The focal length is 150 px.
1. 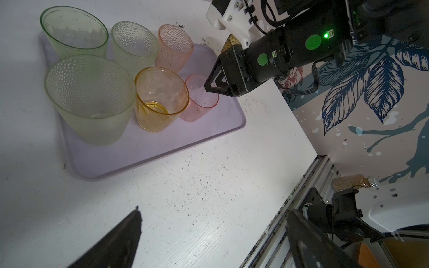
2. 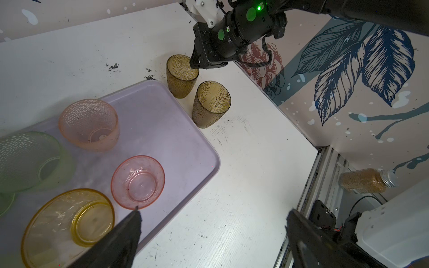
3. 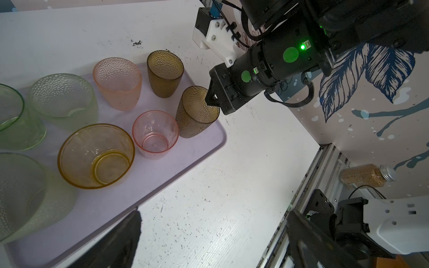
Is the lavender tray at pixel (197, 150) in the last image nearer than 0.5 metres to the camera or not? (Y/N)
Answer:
Y
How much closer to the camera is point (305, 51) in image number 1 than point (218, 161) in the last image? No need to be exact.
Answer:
0.18 metres
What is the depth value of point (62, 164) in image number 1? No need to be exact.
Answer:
0.22 metres
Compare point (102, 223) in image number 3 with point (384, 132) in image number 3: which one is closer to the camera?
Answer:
point (102, 223) in image number 3
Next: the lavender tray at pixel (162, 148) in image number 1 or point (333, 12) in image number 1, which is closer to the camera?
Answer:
point (333, 12) in image number 1
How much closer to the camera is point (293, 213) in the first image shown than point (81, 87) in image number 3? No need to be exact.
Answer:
0.16 metres
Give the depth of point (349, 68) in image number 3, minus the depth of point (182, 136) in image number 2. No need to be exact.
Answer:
0.07 metres
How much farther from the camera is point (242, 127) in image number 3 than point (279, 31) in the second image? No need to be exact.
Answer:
0.22 metres
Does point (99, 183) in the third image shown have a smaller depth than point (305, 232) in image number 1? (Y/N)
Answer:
N
